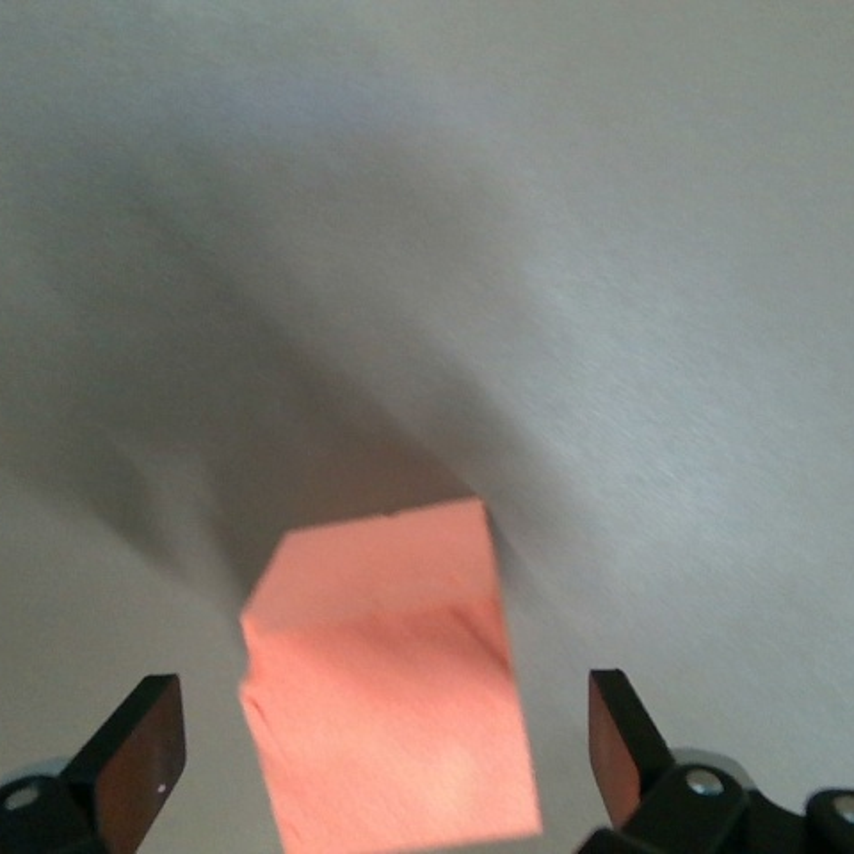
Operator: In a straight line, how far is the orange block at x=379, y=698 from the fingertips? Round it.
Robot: 2 cm
